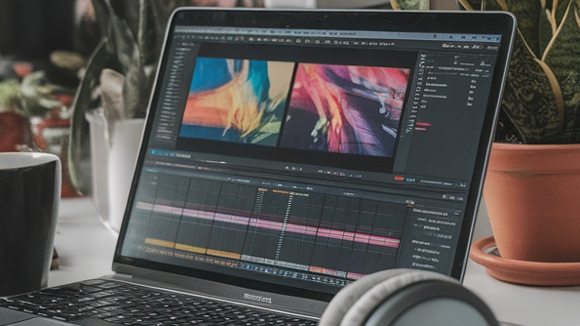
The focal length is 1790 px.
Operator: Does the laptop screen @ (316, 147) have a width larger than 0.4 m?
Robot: Nope
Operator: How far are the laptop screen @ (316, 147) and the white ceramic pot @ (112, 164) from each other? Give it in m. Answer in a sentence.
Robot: The distance of the laptop screen @ (316, 147) from the white ceramic pot @ (112, 164) is about 0.30 m.
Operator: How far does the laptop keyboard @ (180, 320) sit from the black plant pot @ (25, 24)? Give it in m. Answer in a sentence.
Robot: The distance of the black plant pot @ (25, 24) from the laptop keyboard @ (180, 320) is about 0.84 m.
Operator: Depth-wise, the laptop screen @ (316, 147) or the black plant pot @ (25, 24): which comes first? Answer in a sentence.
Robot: Out of the laptop screen @ (316, 147) and the black plant pot @ (25, 24), closest to the camera is the laptop screen.
